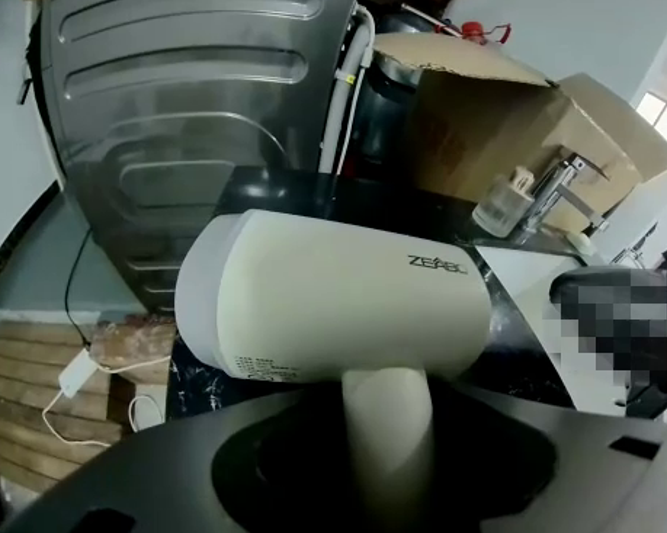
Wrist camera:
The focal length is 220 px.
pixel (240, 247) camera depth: 77 mm
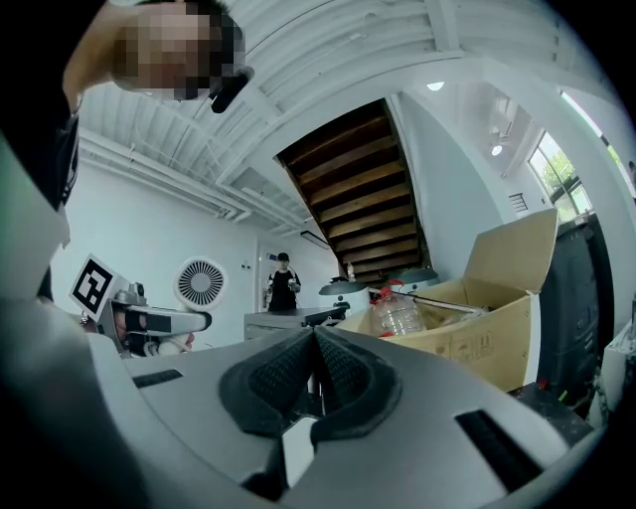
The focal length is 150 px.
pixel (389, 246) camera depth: 2097 mm
